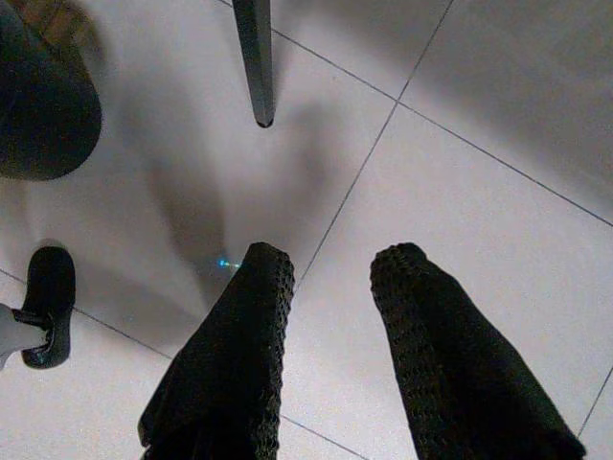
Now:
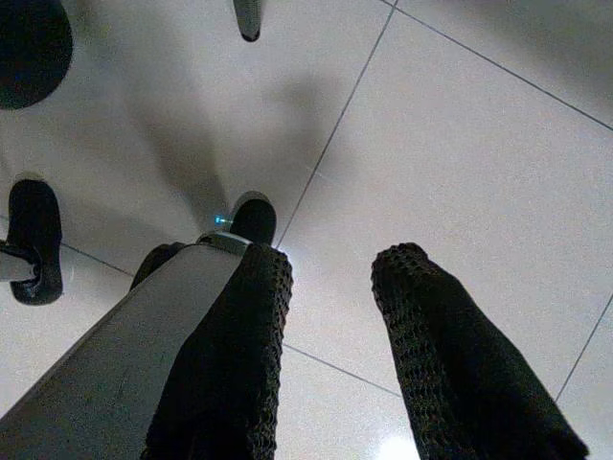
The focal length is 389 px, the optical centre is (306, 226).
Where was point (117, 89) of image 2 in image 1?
[139, 165]
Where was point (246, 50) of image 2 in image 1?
[260, 134]
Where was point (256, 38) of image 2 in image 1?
[269, 125]
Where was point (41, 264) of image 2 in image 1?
[53, 329]
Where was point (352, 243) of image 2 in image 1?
[353, 318]
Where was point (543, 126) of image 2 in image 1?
[535, 213]
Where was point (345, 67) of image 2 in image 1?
[351, 153]
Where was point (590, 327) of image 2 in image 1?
[585, 410]
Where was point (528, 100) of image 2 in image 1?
[521, 188]
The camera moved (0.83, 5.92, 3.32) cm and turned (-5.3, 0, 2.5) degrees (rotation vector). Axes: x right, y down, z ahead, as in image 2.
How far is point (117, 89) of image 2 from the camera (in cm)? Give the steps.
Match in image 1: (139, 165)
Lens distortion: small
With the camera's turn undone = (139, 165) rotated by (5.3, 0, -2.5) degrees = (133, 135)
Disparity in y = 135 − 89 = 46 px
Pixels from centre = 135 − 226 = -91 px
Depth = (focal length × move down − pixels from centre × move ahead) ÷ disparity = (389 × 5.92 − (-91) × 3.32) ÷ 46 = (2302.88 − (-302.12)) ÷ 46 = 2605 ÷ 46 = 56.6 cm
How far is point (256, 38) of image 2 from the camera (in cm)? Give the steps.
Match in image 1: (269, 125)
Lens distortion: small
With the camera's turn undone = (269, 125) rotated by (5.3, 0, -2.5) degrees = (263, 87)
Disparity in y = 87 − 38 = 49 px
Pixels from centre = 87 − 226 = -139 px
Depth = (focal length × move down − pixels from centre × move ahead) ÷ disparity = (389 × 5.92 − (-139) × 3.32) ÷ 49 = (2302.88 − (-461.48)) ÷ 49 = 2764.36 ÷ 49 = 56.4 cm
